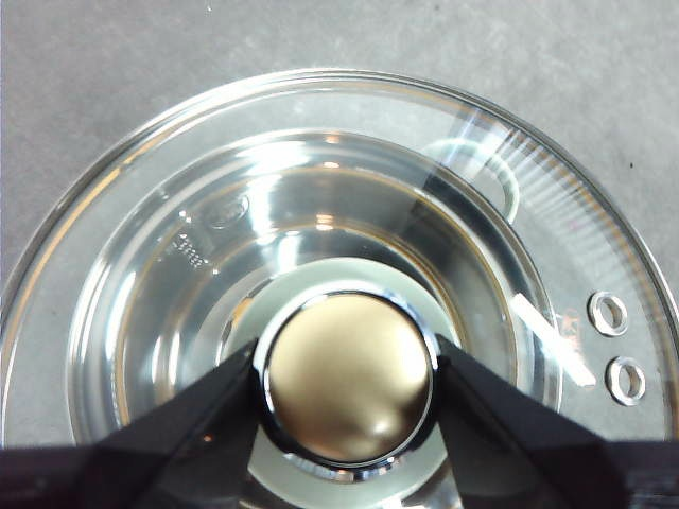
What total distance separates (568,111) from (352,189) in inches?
14.02

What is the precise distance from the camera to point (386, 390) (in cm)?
10.4

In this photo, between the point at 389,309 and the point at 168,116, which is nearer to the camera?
the point at 389,309

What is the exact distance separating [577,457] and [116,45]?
511 millimetres

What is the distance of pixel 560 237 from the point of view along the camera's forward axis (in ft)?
0.640

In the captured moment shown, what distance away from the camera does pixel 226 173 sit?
0.188m

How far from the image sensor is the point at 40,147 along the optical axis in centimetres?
41.2

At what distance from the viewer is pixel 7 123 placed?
1.372ft

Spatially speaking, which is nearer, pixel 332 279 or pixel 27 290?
pixel 332 279

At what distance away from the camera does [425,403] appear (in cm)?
10.6

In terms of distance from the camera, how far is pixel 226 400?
0.314 feet

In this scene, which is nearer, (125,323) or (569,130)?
(125,323)

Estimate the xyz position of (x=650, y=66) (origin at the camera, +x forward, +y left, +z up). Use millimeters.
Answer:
(493, -310, 193)

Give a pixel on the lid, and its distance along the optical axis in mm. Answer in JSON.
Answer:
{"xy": [530, 202], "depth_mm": 194}

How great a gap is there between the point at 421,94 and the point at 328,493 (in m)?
0.147

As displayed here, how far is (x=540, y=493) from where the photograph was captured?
71 millimetres

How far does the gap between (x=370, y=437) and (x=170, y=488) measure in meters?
0.042

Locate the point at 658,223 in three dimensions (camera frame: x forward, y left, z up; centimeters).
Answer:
(43.4, -27.8, 2.9)

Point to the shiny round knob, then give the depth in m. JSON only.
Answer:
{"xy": [346, 376], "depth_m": 0.105}
